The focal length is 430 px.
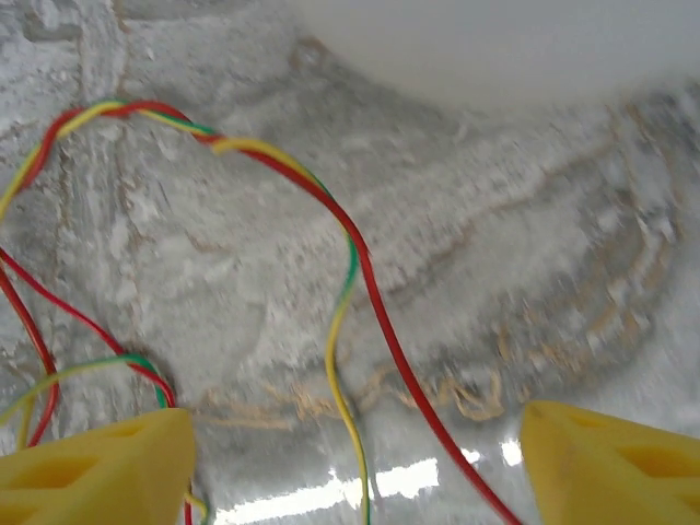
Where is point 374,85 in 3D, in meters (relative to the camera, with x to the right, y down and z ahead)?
(0.008, -0.063, 0.150)

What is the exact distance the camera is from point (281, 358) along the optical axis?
169 millimetres

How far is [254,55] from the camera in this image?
15.5cm

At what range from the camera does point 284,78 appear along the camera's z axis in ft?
0.507

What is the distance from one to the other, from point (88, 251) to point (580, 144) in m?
0.192

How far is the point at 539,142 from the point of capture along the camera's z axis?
0.476 feet

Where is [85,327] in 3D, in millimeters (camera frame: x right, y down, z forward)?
(-113, 27, 180)

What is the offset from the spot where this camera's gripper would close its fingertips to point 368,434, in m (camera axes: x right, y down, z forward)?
(0.005, 0.032, 0.074)

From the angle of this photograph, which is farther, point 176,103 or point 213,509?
point 213,509

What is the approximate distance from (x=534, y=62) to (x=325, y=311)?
113 millimetres

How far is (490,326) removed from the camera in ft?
0.510

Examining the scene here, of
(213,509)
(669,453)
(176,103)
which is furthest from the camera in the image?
(213,509)

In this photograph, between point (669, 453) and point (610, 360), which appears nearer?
point (669, 453)

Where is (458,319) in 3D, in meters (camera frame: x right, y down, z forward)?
(0.039, 0.021, 0.157)

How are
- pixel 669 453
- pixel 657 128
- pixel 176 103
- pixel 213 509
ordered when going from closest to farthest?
pixel 669 453, pixel 657 128, pixel 176 103, pixel 213 509

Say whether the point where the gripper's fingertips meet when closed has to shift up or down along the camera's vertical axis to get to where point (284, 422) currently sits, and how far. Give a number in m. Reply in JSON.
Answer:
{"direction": "down", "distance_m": 0.029}

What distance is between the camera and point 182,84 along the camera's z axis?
16.0 centimetres

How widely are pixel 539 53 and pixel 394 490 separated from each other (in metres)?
0.170

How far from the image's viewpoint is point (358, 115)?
0.500ft

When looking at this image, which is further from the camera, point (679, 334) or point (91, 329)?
point (91, 329)

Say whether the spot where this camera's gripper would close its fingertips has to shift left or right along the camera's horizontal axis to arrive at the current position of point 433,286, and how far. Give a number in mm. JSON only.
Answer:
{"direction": "right", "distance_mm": 29}

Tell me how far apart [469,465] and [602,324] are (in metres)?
0.072

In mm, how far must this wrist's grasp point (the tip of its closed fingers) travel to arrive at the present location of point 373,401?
75

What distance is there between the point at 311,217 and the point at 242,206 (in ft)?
0.089

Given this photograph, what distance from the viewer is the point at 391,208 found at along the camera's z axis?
0.509 ft

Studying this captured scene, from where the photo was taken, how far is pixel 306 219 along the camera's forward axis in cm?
16.0

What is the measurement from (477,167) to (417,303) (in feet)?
0.174
